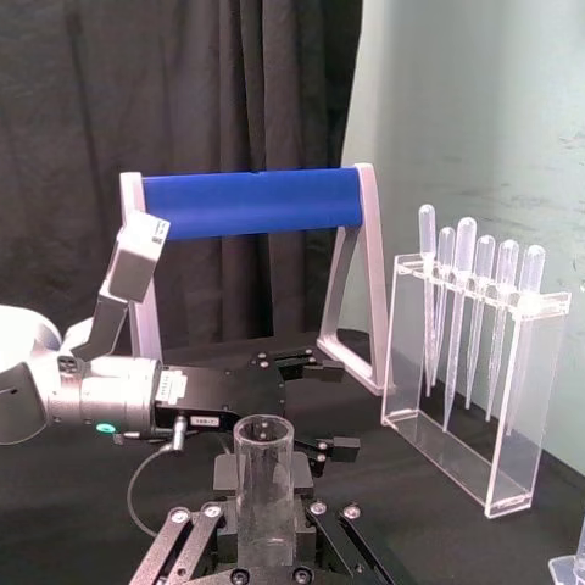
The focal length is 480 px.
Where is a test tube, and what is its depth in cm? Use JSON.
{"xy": [261, 456], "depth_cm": 14.0}
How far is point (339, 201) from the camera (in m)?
0.575
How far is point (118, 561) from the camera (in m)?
0.372
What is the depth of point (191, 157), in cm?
109.2
